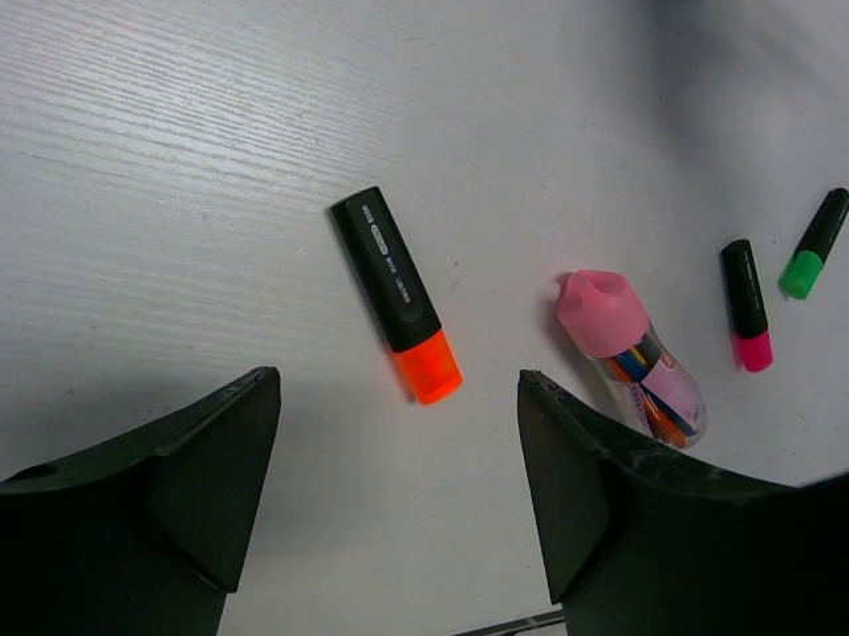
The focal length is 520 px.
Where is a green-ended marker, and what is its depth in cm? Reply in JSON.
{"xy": [797, 281], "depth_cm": 41.7}
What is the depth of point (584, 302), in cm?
27.6
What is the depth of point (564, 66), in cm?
28.1
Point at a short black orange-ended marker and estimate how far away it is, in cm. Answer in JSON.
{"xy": [405, 312], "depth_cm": 23.8}
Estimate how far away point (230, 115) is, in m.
0.202
